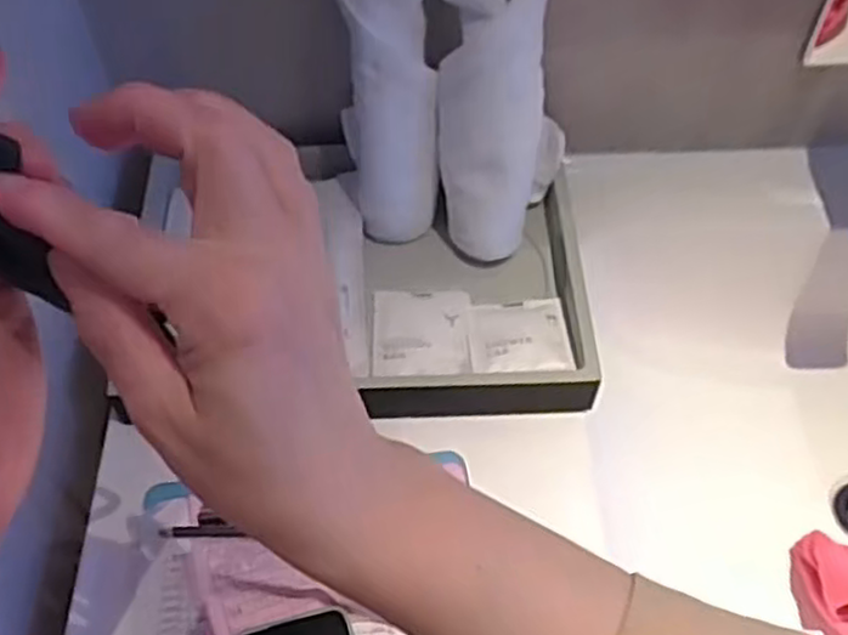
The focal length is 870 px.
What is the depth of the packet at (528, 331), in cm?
63.8
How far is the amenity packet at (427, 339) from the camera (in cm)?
65.0
